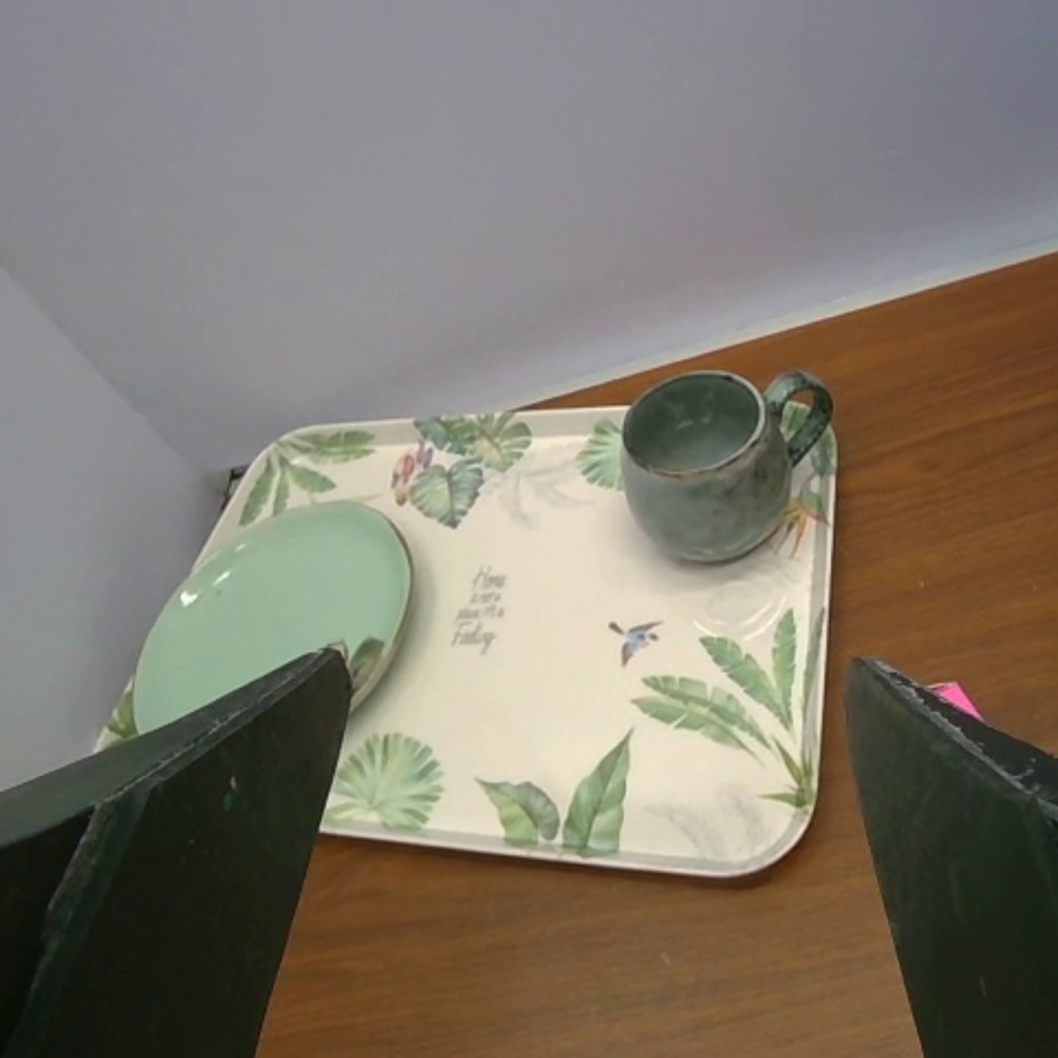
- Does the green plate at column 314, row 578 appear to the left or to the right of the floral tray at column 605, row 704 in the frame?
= left
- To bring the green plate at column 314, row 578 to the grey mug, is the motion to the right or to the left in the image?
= right
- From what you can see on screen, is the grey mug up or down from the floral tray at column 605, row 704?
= up
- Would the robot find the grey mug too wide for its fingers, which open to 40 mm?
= Yes
